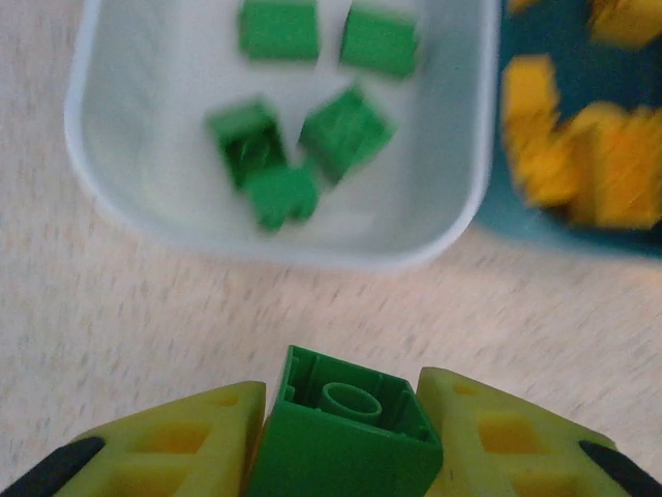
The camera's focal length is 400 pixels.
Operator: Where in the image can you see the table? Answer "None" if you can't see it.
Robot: [124, 331]
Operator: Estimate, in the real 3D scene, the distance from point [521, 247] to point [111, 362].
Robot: Approx. 23.3 cm
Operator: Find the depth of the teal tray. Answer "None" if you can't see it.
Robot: Approx. 17.9 cm
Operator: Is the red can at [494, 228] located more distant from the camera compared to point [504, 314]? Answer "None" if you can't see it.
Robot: None
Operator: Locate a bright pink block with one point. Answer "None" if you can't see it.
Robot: None
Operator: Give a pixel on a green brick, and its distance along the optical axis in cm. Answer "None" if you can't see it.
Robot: [347, 447], 6.5 cm
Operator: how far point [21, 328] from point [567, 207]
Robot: Approx. 27.6 cm
